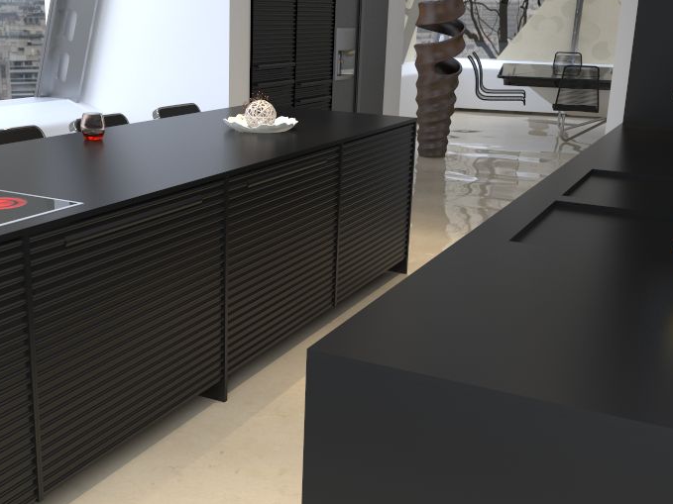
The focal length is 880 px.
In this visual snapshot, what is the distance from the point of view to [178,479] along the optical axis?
105 inches

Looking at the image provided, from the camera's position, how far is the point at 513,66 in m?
10.9

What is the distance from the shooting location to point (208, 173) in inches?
115

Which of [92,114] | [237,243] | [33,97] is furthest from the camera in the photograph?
[33,97]

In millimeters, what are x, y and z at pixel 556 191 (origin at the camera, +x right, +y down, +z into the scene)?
(697, -192, 2835)

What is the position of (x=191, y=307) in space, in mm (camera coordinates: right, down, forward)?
(-483, 185, 2907)

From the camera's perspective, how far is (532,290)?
1.81 meters

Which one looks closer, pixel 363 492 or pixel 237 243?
pixel 363 492

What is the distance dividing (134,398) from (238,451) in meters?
0.40

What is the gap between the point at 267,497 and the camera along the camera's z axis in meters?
2.59

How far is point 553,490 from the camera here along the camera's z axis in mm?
1326

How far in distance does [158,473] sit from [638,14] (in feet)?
11.2

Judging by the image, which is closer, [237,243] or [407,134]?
[237,243]

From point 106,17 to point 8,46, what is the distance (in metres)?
0.68

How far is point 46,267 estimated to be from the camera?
2.23m

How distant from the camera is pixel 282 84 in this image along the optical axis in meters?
6.15

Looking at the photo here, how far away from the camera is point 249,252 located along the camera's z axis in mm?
3216

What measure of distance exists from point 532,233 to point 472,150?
23.2 feet

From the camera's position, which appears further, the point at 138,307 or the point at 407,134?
the point at 407,134

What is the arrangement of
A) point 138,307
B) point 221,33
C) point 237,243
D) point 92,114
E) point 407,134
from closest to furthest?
point 138,307 → point 237,243 → point 92,114 → point 407,134 → point 221,33

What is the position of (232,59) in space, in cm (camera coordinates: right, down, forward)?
(-67, -123, 559)

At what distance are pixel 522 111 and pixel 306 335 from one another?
999 cm

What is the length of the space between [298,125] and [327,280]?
80 centimetres
